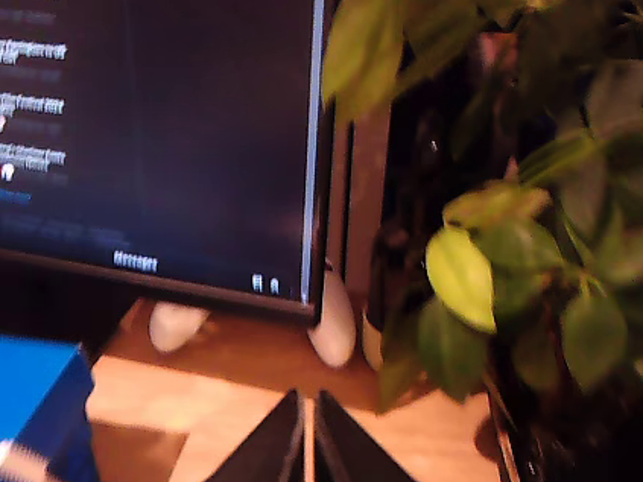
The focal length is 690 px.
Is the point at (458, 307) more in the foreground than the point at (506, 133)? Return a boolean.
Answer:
true
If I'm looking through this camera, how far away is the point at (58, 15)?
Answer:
roughly 34.1 cm
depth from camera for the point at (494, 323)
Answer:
roughly 33.7 cm
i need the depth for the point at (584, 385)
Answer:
roughly 30.8 cm
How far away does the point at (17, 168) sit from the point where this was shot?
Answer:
roughly 39.0 cm
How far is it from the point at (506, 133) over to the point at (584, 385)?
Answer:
roughly 17.4 cm
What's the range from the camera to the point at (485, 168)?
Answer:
roughly 44.1 cm
